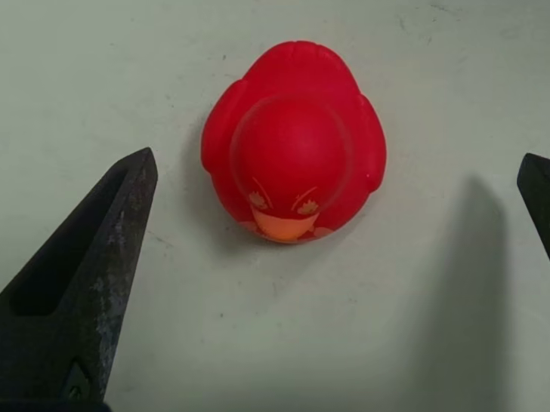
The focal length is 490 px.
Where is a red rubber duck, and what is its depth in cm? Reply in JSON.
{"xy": [294, 143], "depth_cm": 9.6}
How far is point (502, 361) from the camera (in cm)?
12.4
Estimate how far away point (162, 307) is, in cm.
12.7
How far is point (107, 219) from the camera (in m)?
0.093
